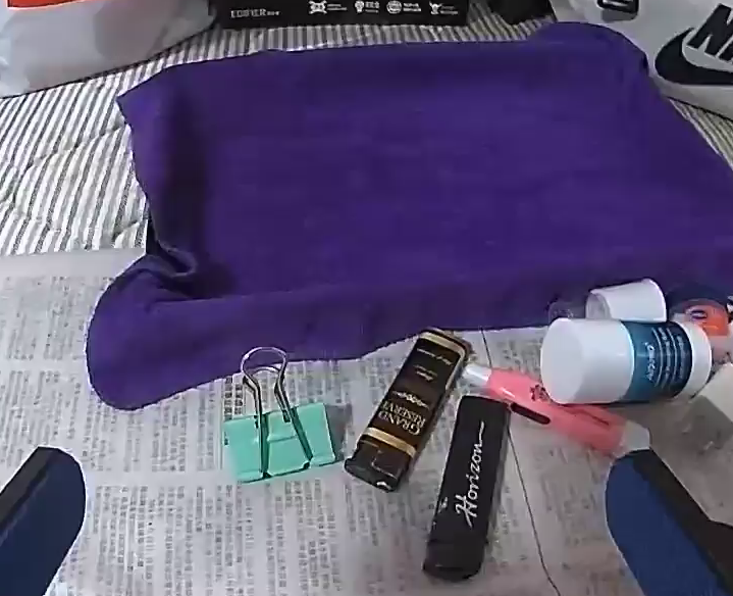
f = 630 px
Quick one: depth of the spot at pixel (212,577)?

roughly 8.5in

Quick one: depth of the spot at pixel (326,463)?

roughly 9.8in

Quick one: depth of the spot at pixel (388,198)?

roughly 13.6in

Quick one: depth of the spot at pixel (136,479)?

roughly 9.5in

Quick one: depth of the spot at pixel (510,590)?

roughly 8.4in

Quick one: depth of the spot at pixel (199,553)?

roughly 8.7in

